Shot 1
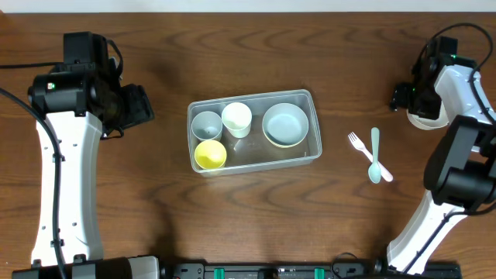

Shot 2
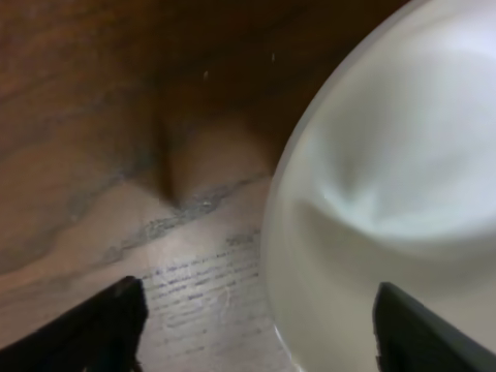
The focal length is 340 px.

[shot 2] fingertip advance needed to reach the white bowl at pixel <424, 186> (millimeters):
32
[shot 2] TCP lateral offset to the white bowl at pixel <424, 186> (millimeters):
58 to the right
